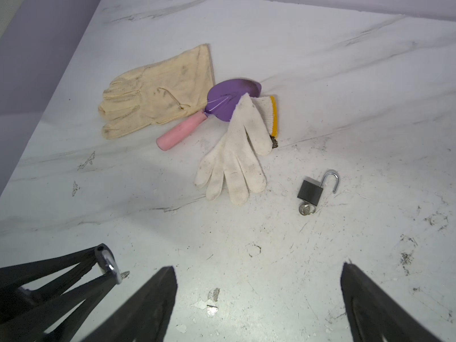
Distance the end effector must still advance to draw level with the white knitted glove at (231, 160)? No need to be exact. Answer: Approximately 23 cm
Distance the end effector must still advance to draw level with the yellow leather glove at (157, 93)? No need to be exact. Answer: Approximately 34 cm
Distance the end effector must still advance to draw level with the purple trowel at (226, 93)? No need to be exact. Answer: Approximately 29 cm
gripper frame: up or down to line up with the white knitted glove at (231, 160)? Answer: Down
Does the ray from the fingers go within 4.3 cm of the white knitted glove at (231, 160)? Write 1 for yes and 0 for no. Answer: 0
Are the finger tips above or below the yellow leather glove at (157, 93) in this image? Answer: Below
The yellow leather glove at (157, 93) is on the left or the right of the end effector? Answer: Left
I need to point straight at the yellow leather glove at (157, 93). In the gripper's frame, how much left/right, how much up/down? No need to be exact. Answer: 19 cm left and 4 cm up
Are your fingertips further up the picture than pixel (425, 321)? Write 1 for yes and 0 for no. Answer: 1
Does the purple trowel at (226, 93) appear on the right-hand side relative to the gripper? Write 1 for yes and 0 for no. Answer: 0
